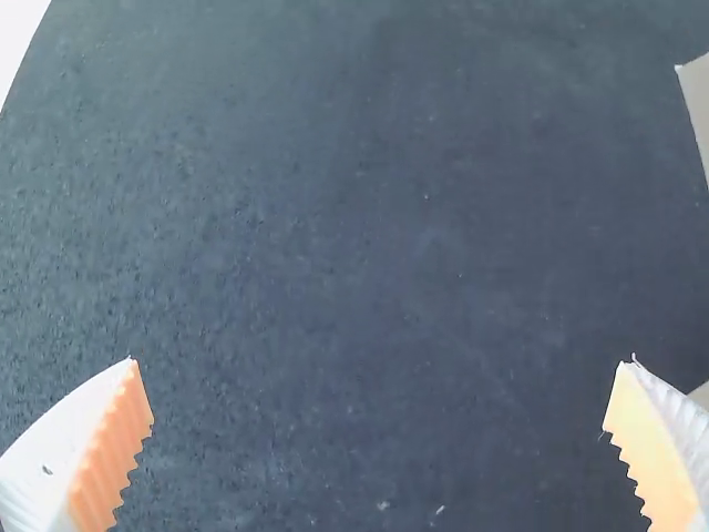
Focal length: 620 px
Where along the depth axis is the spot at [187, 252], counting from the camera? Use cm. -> 31 cm
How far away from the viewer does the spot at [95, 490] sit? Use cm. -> 9 cm
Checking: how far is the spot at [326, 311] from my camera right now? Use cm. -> 30 cm
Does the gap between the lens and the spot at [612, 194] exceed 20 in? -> no
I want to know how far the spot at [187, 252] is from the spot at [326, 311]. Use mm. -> 84 mm
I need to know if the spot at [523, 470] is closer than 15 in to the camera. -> yes
